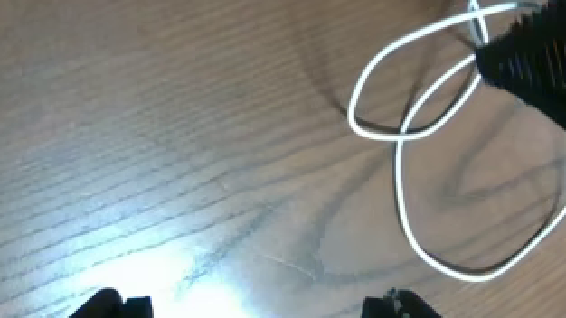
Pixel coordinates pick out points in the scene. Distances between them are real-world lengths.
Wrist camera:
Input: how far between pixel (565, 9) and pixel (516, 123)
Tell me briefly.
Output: Straight-line distance, pixel (565, 9) to pixel (516, 123): 15.9cm.
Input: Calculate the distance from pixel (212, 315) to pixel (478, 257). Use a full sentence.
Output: distance from pixel (212, 315) to pixel (478, 257) is roughly 16.8cm
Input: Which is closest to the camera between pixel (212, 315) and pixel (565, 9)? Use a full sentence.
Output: When pixel (212, 315) and pixel (565, 9) are compared by distance to the camera, the closer is pixel (565, 9).
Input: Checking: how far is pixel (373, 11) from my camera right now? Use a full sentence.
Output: From the lens, pixel (373, 11) is about 31.2cm away.
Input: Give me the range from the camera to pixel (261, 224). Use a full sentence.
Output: The camera's distance to pixel (261, 224) comes out to 30.6cm.
